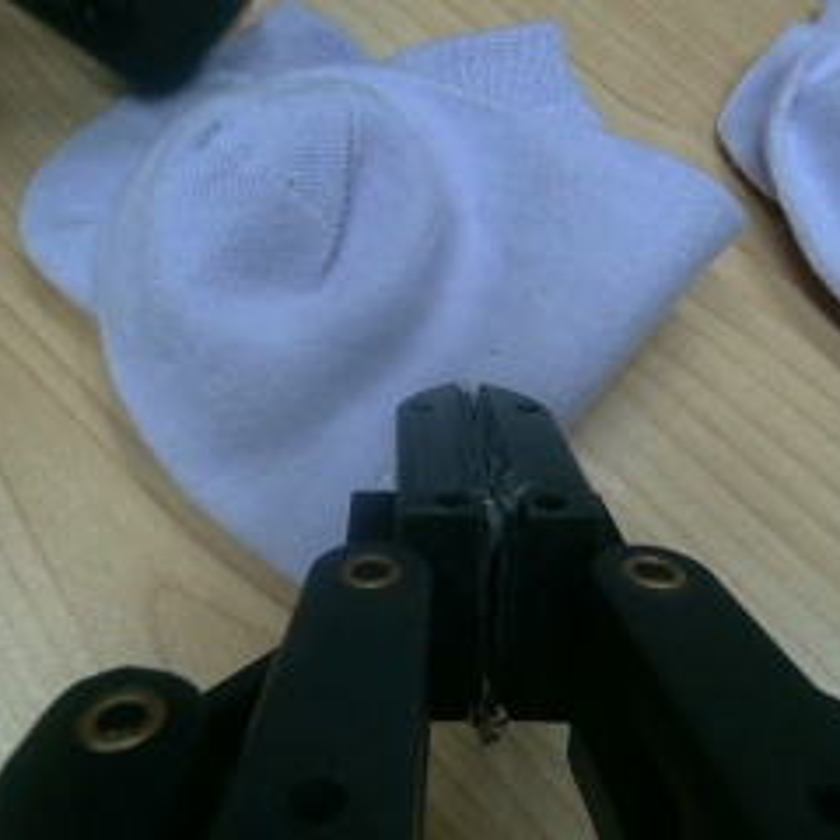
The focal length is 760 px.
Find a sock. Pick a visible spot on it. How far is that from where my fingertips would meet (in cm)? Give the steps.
Where the fingertips would meet: pixel (450, 463), depth ~ 11.2 cm
Sock: pixel (379, 232), depth ~ 11.2 cm
Ahead = object depth - fingertip depth = 11.2 - 11.2 = 0.0 cm
Right of the fingertips ~ -1.0 cm
Down from the fingertips ~ -3.4 cm
Total distance = sqrt(ahead**2 + right**2 + down**2) = sqrt(0.0**2 + (-1.0)**2 + (-3.4)**2) = 3.5 cm
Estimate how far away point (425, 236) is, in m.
0.113
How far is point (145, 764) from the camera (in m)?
0.052
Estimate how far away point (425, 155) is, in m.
0.117
